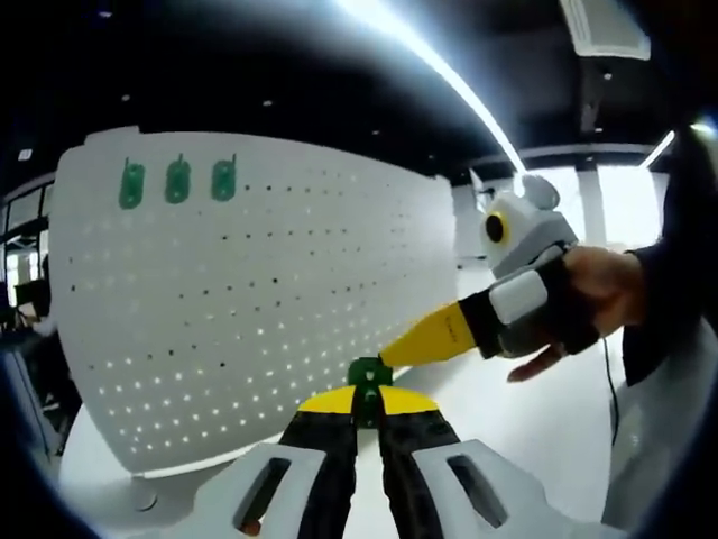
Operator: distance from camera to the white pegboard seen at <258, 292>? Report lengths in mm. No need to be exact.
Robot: 234 mm
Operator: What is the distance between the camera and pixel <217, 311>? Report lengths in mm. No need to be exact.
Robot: 202 mm
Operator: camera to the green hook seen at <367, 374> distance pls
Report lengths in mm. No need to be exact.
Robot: 114 mm
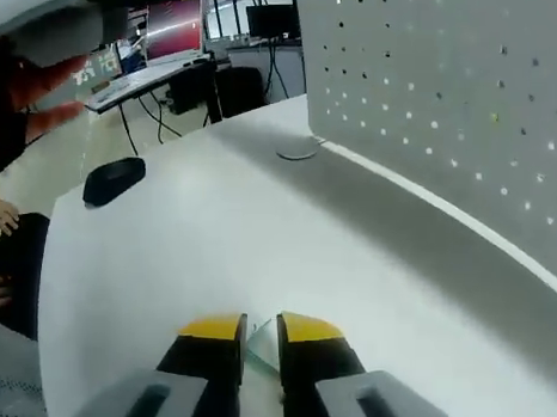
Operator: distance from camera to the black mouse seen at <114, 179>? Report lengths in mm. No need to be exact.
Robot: 276 mm
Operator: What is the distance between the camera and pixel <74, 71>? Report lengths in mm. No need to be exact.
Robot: 80 mm
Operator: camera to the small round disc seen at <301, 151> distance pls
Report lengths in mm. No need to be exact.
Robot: 307 mm
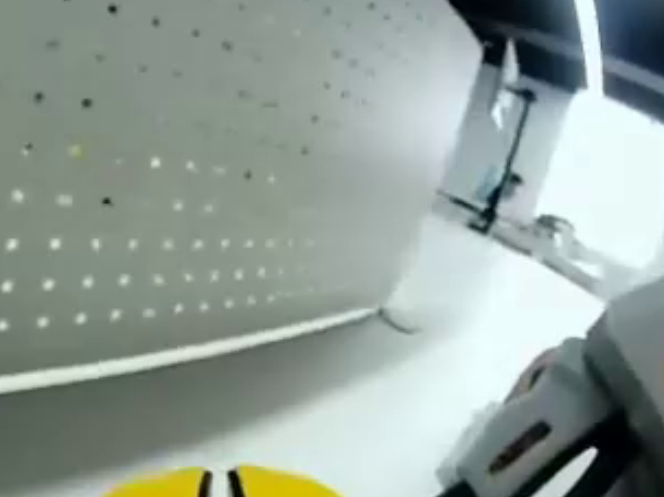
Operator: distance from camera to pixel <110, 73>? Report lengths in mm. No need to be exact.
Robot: 199 mm
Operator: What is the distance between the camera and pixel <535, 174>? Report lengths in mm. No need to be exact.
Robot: 4960 mm
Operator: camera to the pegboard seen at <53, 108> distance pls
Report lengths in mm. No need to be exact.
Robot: 182 mm
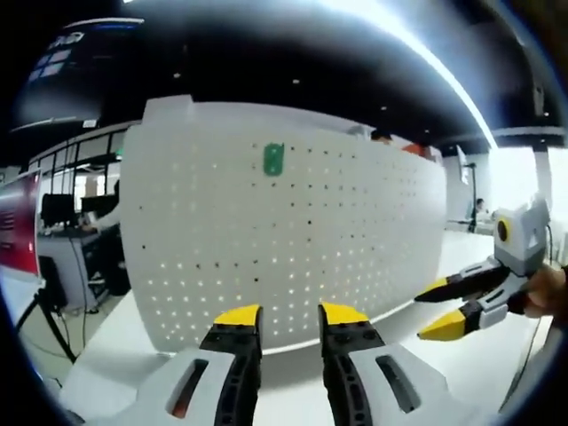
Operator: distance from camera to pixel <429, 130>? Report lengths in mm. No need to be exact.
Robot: 2908 mm
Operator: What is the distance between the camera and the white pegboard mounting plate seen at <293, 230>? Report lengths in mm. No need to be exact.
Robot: 257 mm
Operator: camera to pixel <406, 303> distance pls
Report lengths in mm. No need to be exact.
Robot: 377 mm
